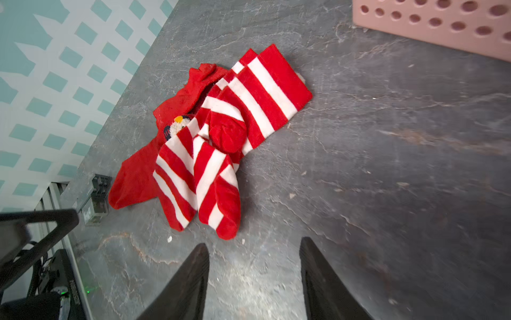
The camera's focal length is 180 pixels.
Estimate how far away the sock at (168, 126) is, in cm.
26.9
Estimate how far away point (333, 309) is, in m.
0.06
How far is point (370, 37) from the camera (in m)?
0.19
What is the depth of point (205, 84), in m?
0.25
